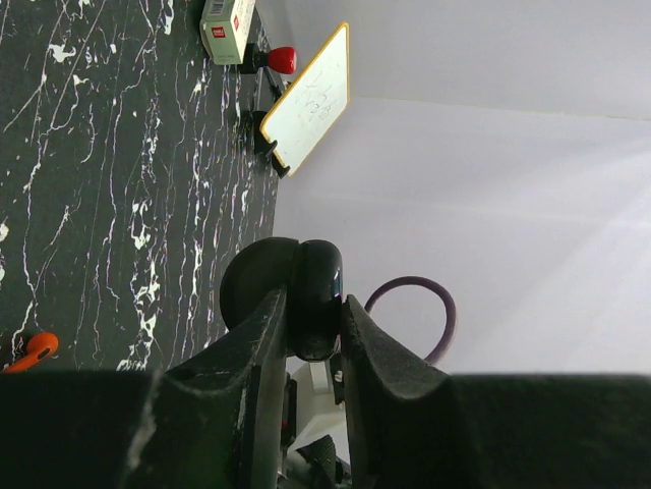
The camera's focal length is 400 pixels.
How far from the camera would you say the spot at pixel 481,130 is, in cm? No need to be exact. 89
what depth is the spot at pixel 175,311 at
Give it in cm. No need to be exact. 42
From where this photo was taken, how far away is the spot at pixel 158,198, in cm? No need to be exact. 36
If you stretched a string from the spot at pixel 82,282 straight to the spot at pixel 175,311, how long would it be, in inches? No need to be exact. 6
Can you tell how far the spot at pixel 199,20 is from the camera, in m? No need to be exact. 0.41
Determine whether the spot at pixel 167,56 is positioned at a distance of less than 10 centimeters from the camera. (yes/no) No.
